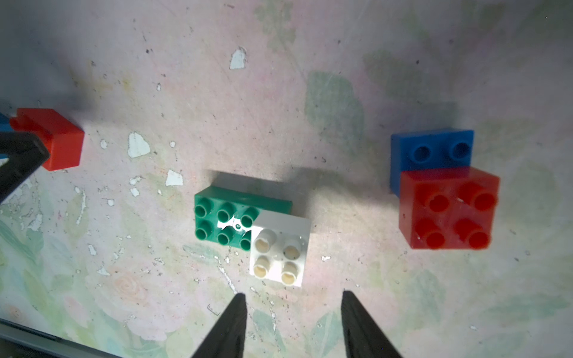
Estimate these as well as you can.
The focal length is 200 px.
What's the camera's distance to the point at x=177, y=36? ~0.128 meters
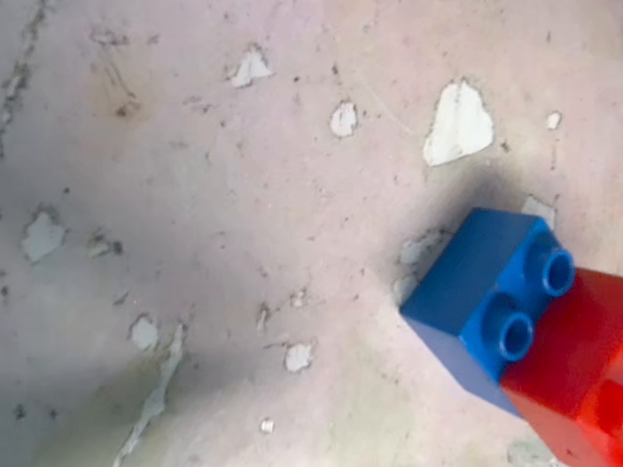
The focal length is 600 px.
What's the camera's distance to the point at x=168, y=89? ~0.104 meters
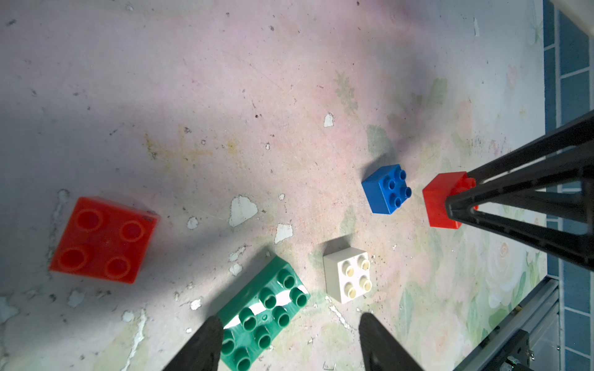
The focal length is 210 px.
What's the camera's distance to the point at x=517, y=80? ~0.336 meters
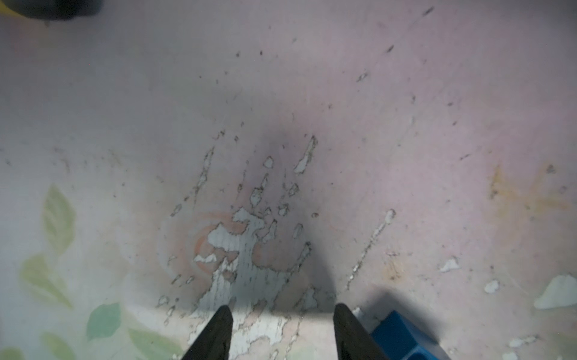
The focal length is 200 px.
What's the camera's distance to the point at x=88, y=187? ~0.092 meters
